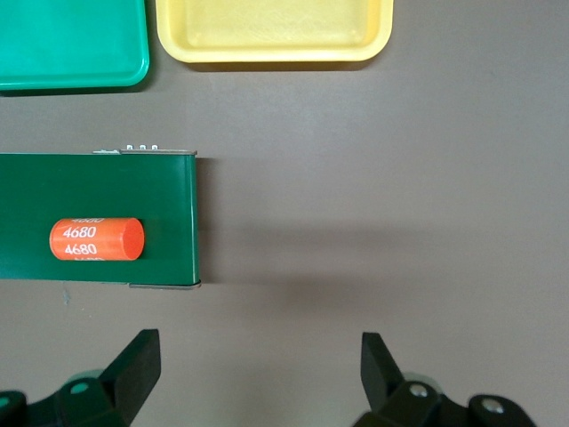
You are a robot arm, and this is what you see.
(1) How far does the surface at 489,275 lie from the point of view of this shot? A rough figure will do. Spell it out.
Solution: Forty-four centimetres
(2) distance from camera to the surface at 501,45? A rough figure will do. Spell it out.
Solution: Forty centimetres
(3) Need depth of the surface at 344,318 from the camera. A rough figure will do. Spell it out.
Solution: Forty-six centimetres
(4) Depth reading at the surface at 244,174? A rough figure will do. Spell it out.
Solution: Forty-four centimetres
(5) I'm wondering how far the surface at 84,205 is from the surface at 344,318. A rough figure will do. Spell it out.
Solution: Thirty-five centimetres
